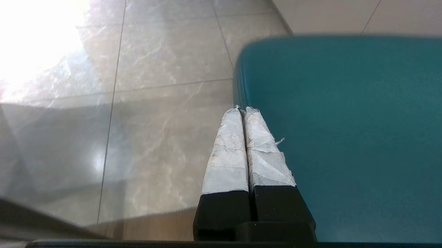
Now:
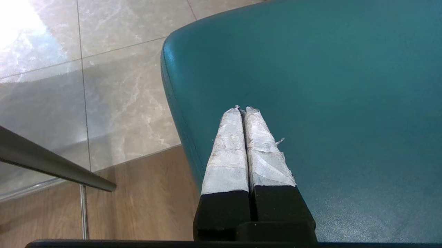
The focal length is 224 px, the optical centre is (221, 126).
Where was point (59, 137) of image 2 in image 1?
[73, 174]
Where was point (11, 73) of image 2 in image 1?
[44, 97]
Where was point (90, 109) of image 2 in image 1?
[111, 148]
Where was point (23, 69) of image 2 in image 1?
[56, 95]
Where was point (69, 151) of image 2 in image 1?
[80, 192]
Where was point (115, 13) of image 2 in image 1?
[155, 52]
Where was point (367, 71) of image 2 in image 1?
out of view
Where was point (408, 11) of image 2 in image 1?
out of view
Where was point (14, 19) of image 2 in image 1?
[61, 46]
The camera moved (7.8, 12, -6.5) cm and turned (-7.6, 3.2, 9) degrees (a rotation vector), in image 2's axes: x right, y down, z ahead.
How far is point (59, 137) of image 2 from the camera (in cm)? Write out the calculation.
In image 1: (73, 174)
Lens distortion: small
With the camera's turn undone = (73, 174) rotated by (7.6, -3.2, -9) degrees = (66, 169)
Disparity in y = 169 - 137 = 32 px
Pixels from centre = 169 - 126 = 43 px
Depth = (focal length * move down - pixels from centre * move ahead) / disparity = (224 * 12 - 43 * (-6.5)) / 32 = (2688 - (-279.5)) / 32 = 2967.5 / 32 = 92.7 cm
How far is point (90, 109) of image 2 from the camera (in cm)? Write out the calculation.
In image 1: (111, 148)
Lens distortion: small
With the camera's turn undone = (111, 148) rotated by (7.6, -3.2, -9) degrees = (99, 137)
Disparity in y = 137 - 109 = 28 px
Pixels from centre = 137 - 126 = 11 px
Depth = (focal length * move down - pixels from centre * move ahead) / disparity = (224 * 12 - 11 * (-6.5)) / 28 = (2688 - (-71.5)) / 28 = 2759.5 / 28 = 98.6 cm
